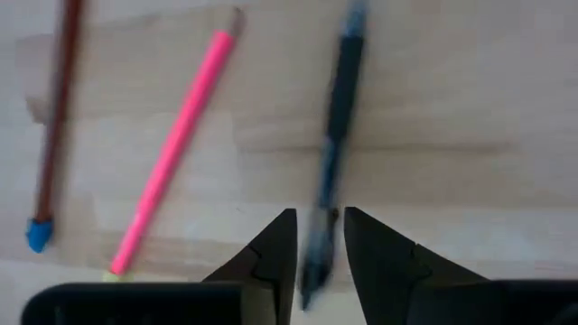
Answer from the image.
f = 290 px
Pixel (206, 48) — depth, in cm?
About 12.4 cm.
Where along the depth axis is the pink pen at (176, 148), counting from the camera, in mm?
About 139 mm.
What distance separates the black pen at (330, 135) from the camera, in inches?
About 4.7 in.
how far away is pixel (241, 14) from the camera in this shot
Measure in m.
About 0.117 m.
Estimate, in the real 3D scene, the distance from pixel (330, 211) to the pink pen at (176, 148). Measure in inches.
About 3.1 in.
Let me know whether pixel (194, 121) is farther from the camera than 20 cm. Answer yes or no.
No.
